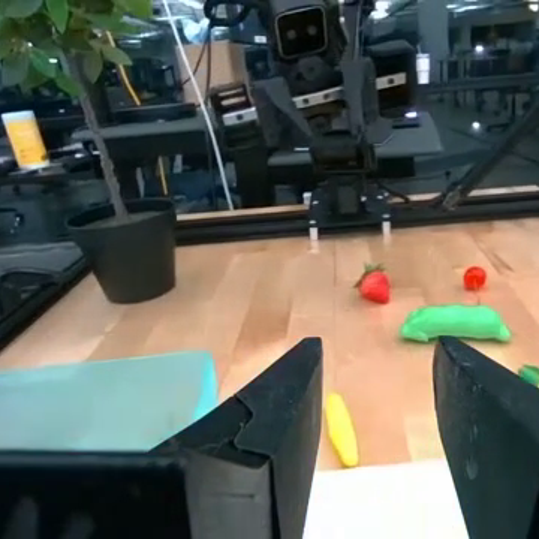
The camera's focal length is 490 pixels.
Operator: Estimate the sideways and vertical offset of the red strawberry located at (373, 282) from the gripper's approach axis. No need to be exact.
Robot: Right 3 centimeters / down 13 centimeters.
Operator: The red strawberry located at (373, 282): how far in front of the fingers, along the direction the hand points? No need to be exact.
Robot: 38 centimeters.
